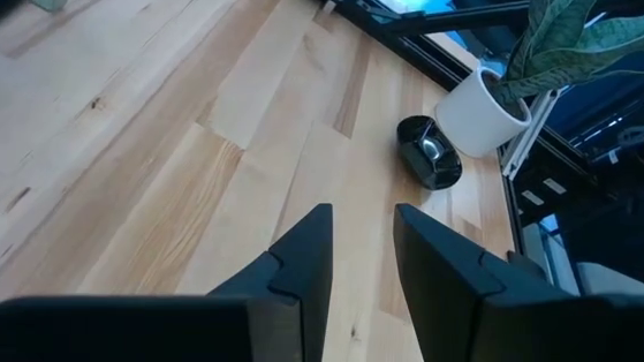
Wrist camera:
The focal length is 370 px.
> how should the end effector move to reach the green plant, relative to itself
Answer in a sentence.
It needs 22.9 centimetres right, 2.6 centimetres up and 30.1 centimetres forward.
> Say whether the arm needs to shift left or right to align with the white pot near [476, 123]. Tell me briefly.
Hmm, right.
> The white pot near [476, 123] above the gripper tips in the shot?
Yes.
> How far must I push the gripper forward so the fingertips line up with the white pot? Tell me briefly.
34.6 centimetres forward.
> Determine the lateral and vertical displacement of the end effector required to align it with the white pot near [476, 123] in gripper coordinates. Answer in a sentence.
The alignment correction needed for the white pot near [476, 123] in the gripper frame is 16.5 centimetres right and 6.0 centimetres down.
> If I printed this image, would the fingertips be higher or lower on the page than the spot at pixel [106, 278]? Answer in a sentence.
The fingertips are higher in the image.
